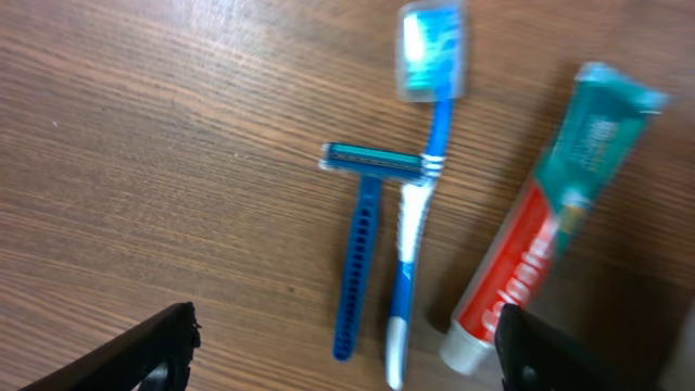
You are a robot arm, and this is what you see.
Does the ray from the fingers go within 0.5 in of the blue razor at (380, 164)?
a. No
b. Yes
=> a
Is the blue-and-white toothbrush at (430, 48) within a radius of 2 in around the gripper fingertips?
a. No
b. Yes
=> a
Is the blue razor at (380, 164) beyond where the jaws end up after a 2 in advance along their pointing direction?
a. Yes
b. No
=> a
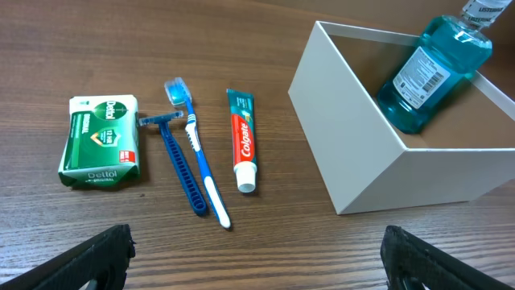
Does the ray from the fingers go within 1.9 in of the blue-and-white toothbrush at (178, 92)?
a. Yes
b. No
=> b
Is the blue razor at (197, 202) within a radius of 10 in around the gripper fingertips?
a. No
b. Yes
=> b
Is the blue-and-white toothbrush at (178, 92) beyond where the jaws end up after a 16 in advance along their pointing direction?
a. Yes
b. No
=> b
